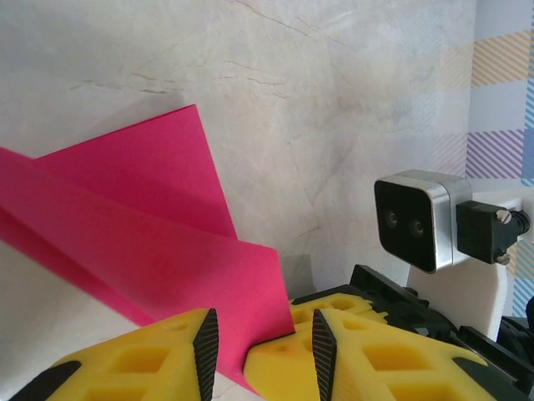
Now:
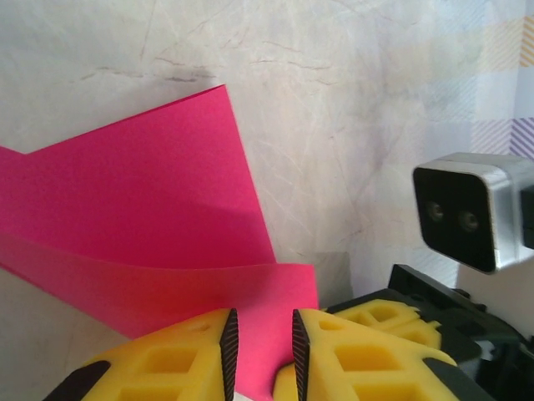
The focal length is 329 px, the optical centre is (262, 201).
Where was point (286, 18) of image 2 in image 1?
[245, 42]
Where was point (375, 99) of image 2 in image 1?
[330, 112]
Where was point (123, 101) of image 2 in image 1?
[104, 108]
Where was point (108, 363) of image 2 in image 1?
on the gripper
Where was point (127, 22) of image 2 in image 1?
[108, 44]
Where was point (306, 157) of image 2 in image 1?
[265, 160]
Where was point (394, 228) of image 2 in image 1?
[351, 227]
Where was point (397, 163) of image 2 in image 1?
[353, 168]
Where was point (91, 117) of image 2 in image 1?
[77, 120]
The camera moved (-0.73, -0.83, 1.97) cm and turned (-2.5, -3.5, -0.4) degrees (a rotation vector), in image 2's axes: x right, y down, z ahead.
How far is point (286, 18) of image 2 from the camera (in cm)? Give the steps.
Match in image 1: (245, 42)
Lens distortion: small
With the camera's turn undone = (245, 42) rotated by (2.5, 3.5, 0.4) degrees = (266, 24)
Shift in x = 266 - 286 = -20 px
Pixels from centre = 266 - 262 = 4 px
Depth = (focal length · move right - pixels from centre · move ahead) / shift = (329 · (-0.73) - 4 · 1.97) / (-20) = (-240.17 - 7.88) / (-20) = -248.05 / (-20) = 12.4 cm
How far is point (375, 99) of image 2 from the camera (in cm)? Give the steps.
Match in image 1: (330, 112)
Lens distortion: small
With the camera's turn undone = (330, 112) rotated by (2.5, 3.5, 0.4) degrees = (353, 96)
Shift in x = 353 - 375 = -22 px
Pixels from centre = 353 - 262 = 91 px
Depth = (focal length · move right - pixels from centre · move ahead) / shift = (329 · (-0.73) - 91 · 1.97) / (-22) = (-240.17 - 179.27) / (-22) = -419.44 / (-22) = 19.1 cm
